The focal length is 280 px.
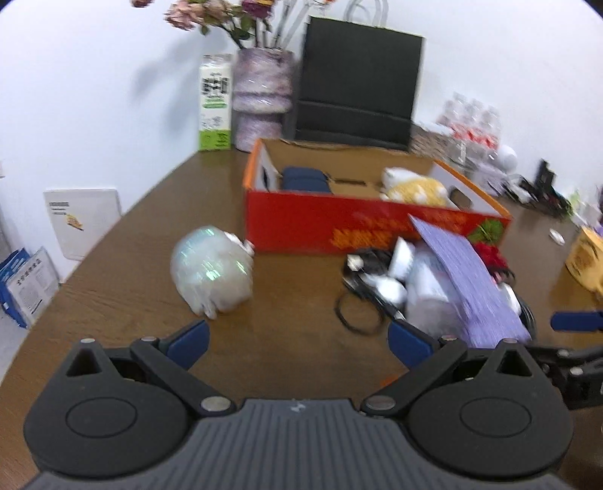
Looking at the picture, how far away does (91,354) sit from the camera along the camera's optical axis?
0.233 ft

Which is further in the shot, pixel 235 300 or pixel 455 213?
pixel 455 213

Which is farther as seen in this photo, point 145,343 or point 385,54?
point 385,54

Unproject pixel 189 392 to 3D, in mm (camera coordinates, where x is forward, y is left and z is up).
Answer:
(62, 28, -36)

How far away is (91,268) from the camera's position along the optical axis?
0.25 m

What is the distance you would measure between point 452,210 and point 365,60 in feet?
1.35

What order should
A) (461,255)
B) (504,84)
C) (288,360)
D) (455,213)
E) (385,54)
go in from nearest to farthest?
1. (288,360)
2. (461,255)
3. (455,213)
4. (385,54)
5. (504,84)

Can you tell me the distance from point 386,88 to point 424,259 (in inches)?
17.79

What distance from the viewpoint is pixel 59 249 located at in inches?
36.19

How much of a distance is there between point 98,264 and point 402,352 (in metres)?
0.30

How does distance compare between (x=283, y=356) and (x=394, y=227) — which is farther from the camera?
(x=394, y=227)

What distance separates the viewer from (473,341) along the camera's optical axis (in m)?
0.16

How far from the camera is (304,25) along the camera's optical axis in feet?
1.69

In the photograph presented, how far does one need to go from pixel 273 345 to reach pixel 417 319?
0.377ft

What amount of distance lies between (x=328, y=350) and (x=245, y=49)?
1.878 feet

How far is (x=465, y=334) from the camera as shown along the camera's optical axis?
6.61 inches

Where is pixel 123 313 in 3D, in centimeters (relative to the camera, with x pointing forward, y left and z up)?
(20.6, 15.3, -5.3)

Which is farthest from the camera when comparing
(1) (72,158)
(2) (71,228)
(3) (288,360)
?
(2) (71,228)

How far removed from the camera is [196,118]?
2.156ft

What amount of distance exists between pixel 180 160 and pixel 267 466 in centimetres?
81.8

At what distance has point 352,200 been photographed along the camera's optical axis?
25.6 cm

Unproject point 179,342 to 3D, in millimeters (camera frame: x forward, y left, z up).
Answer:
(104, 49, -37)

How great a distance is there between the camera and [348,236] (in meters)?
0.28
